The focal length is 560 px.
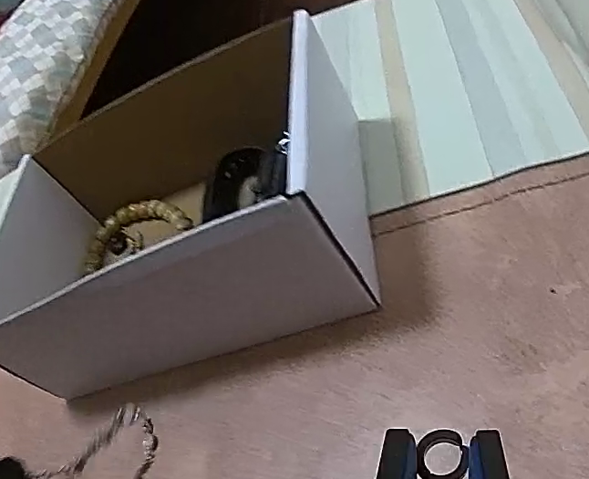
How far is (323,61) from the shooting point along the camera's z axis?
242mm

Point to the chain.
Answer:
[148,449]

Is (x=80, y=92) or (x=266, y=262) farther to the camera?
(x=80, y=92)

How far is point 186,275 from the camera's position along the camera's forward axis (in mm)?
196

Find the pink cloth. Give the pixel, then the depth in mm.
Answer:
[537, 305], 186 mm

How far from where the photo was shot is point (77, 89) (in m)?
0.744

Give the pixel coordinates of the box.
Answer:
(190, 305)

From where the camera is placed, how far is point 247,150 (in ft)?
0.935

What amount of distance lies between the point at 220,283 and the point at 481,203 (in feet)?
0.364

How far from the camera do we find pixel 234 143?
30.1 centimetres

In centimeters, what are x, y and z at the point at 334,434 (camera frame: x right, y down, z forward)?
(1.3, 7.0, 19.5)

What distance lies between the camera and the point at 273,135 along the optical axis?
29.6cm

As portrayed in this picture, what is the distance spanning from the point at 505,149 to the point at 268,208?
12.4cm

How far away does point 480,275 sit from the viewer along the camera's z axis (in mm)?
204

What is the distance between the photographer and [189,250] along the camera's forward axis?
0.186 m

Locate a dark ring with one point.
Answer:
(441, 455)

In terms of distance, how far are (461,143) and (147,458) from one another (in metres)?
0.200

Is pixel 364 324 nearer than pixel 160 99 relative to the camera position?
Yes

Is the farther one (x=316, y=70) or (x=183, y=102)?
(x=183, y=102)

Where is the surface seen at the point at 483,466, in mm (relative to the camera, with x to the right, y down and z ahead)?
(35, 44, 97)

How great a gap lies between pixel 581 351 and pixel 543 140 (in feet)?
0.340
